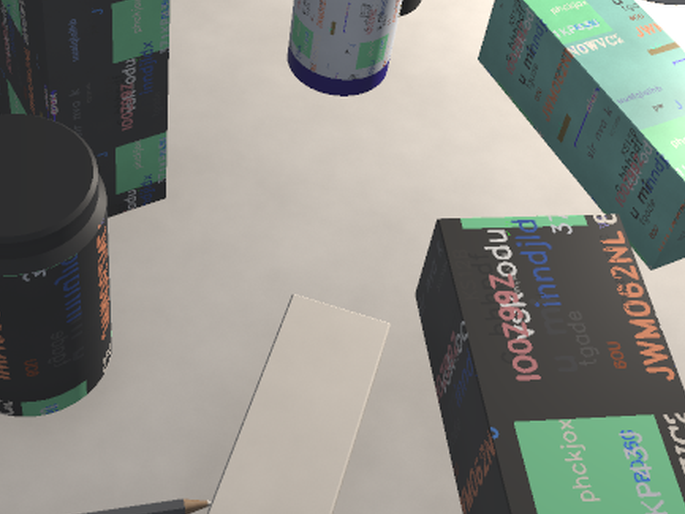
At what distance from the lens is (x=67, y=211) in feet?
1.653

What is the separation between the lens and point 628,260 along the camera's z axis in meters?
0.627

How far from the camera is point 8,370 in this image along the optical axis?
561 mm

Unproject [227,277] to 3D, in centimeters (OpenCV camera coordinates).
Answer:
(-6.6, 1.2, 67.2)

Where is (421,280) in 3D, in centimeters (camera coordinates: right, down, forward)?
(4.4, 1.3, 66.5)

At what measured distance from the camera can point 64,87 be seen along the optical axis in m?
0.591

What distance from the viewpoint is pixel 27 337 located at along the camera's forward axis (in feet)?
1.777

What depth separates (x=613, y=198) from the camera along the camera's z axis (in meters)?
0.726

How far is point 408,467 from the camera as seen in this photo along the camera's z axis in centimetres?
61.3

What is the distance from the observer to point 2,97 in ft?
2.286

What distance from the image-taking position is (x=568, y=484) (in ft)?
1.769
